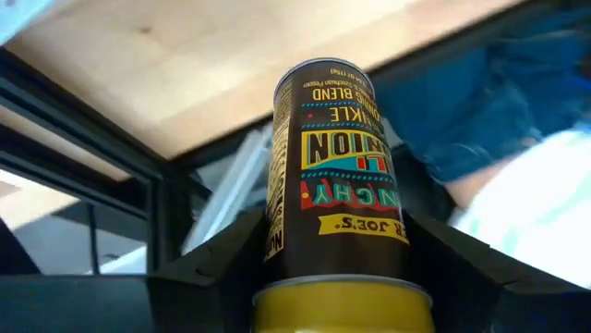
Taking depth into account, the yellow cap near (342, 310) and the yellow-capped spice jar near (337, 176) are four centimetres apart.
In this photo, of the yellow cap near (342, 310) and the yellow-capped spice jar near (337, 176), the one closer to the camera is the yellow cap.
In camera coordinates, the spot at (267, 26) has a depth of twenty centimetres.
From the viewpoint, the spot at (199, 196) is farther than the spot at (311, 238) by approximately twenty-three centimetres.
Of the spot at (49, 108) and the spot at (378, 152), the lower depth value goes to the spot at (378, 152).
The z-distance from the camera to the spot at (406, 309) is seven centimetres.
